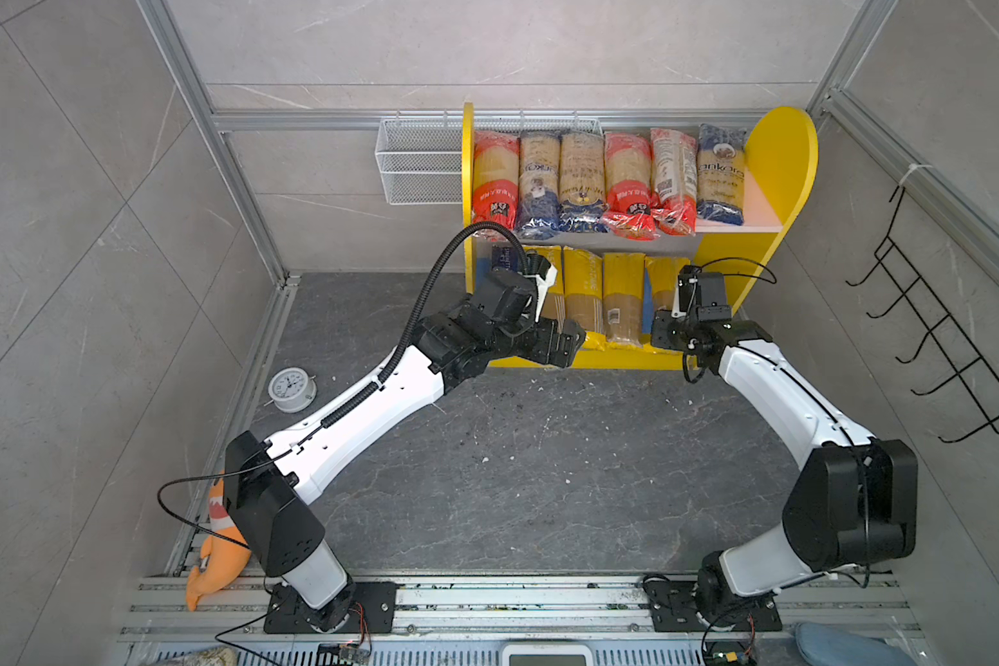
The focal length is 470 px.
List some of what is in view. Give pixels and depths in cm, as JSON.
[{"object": "blue-end Chinese spaghetti bag", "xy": [584, 204], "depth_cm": 71.6}, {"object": "blue Ankara spaghetti bag", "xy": [719, 167], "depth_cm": 78.1}, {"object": "white wire basket", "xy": [414, 156], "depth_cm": 92.3}, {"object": "pink upper shelf board", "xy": [757, 217], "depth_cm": 73.5}, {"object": "white digital display device", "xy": [519, 657], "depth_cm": 67.4}]
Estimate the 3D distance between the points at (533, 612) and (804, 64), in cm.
107.9
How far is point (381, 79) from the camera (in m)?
0.89
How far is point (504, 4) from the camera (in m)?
0.79
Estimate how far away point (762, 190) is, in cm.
78.5
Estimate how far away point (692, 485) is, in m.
0.89
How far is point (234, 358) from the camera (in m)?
1.07
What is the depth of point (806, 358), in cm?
98.9
